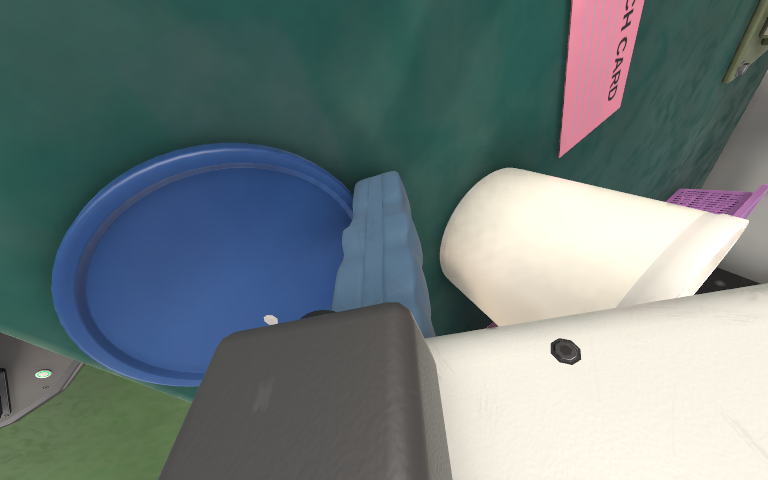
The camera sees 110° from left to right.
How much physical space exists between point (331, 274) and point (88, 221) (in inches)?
3.43

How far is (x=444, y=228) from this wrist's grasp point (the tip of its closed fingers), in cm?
6.3

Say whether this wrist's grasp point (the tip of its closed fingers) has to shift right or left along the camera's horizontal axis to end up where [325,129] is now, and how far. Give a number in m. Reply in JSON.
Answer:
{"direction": "left", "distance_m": 0.024}

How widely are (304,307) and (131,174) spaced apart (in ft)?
0.286

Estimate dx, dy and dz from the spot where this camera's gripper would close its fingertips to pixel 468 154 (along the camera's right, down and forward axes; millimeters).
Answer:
(49, -27, 27)

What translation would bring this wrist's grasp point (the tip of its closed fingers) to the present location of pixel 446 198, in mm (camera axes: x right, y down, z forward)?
(38, -2, 34)

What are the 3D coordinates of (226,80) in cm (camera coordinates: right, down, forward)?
(-5.1, -5.1, 8.8)

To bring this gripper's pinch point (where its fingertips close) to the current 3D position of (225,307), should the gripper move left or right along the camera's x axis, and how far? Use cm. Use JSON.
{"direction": "left", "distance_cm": 6.8}

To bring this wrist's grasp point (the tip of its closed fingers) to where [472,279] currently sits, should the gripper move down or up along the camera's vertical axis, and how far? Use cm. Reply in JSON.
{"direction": "down", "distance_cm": 4.7}

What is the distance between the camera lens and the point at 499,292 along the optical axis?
148 mm

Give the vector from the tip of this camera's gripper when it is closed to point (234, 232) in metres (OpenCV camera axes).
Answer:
(-0.058, 0.020, -0.031)

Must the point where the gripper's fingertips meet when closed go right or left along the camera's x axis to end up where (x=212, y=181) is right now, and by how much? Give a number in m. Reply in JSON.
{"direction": "left", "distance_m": 0.059}

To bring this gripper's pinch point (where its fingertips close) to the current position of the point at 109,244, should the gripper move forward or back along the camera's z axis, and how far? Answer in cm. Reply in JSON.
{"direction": "back", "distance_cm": 4.9}

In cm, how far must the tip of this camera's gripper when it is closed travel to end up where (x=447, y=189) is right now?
5.0

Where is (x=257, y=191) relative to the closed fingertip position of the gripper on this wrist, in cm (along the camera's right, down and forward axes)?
(-4.8, 0.5, -3.3)

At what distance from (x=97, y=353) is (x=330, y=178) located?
105 mm

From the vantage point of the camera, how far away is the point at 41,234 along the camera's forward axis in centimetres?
8.2

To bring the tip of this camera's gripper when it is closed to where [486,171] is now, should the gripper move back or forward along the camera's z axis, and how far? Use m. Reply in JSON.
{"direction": "forward", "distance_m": 0.042}

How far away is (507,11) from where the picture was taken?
0.131m

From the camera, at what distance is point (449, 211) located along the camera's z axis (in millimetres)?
176
